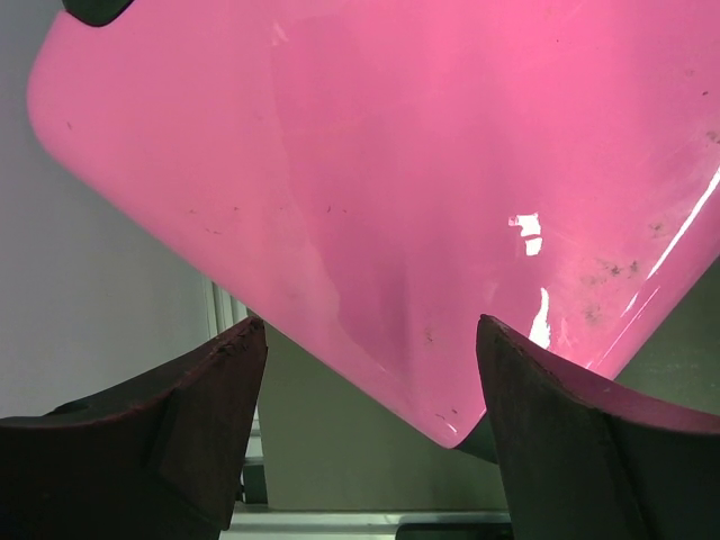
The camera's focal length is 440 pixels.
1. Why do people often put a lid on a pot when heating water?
A lid keeps the heat in, so the water boils sooner.
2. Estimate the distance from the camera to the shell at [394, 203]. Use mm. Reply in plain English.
The distance between the lens and the shell at [394, 203] is 219 millimeters.
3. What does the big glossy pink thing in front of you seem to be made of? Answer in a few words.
Smooth, shiny plastic
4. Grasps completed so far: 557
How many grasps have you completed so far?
You have completed 557 grasps so far.
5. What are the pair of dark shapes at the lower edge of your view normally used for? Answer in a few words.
Grasping and holding objects
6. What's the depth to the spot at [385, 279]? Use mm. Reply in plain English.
The z-distance from the camera to the spot at [385, 279] is 227 millimeters.
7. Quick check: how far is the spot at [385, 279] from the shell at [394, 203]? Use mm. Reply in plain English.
The distance from the spot at [385, 279] to the shell at [394, 203] is 39 millimeters.
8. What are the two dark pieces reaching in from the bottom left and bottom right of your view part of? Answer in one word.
Gripper
